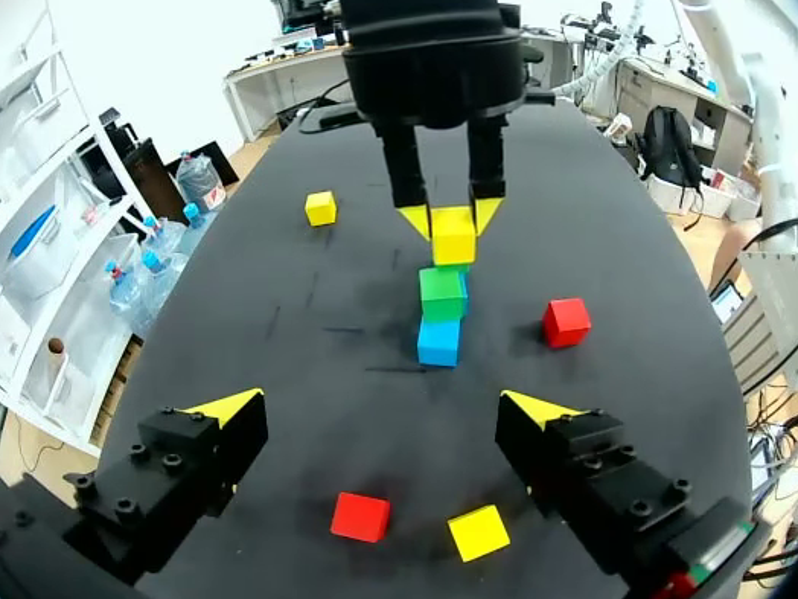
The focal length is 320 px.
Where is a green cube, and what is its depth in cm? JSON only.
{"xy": [442, 282], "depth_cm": 23.2}
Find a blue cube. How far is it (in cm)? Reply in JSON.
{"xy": [437, 346], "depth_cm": 23.1}
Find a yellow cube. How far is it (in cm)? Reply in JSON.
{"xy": [478, 531], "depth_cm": 14.1}
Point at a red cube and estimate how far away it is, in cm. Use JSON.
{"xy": [360, 518], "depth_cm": 15.6}
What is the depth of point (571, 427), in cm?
6.5
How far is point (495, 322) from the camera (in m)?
0.268
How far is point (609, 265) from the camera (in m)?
0.282
